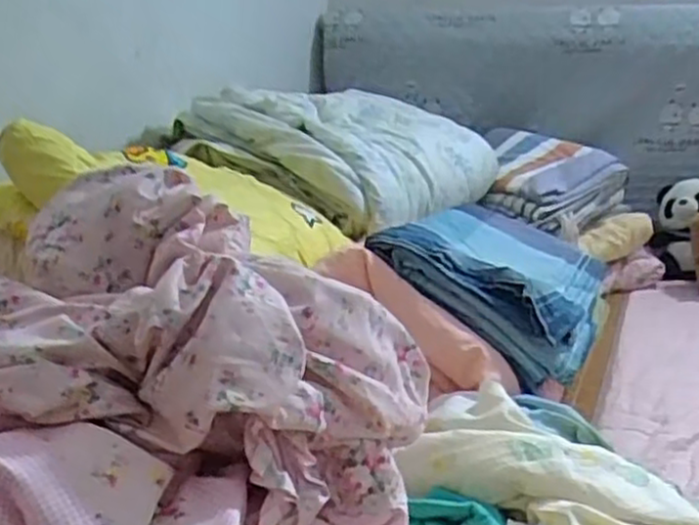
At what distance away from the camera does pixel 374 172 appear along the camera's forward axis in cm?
118.0

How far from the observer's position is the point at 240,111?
1.246 meters

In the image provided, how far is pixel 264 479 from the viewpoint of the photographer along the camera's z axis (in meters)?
0.485

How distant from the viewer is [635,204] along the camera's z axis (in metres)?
1.737

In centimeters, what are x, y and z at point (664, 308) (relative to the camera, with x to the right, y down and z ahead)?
(62.8, 9.2, 148.9)

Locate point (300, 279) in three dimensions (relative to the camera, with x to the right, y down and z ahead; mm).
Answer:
(-36, 12, 552)

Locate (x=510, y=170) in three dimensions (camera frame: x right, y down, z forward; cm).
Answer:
(33.6, -19.1, 155.7)

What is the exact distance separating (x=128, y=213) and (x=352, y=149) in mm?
651

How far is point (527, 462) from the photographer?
0.684 metres

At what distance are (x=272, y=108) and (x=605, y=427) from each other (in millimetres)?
719

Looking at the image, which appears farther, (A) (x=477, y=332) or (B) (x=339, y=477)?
(A) (x=477, y=332)

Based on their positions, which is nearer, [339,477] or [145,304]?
[145,304]

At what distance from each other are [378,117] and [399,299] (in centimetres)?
60.8

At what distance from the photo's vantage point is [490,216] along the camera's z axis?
1204mm

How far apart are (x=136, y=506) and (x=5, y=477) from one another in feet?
0.237

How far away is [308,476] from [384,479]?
0.210ft

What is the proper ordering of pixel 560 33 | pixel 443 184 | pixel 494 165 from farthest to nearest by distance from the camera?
pixel 560 33
pixel 494 165
pixel 443 184

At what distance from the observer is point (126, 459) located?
45.1cm

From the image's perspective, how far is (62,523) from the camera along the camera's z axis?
400 mm

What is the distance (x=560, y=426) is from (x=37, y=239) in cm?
55.7

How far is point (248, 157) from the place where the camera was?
1173 mm

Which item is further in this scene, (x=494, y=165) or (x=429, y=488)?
(x=494, y=165)

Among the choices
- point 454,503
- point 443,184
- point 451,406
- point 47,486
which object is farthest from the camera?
point 443,184
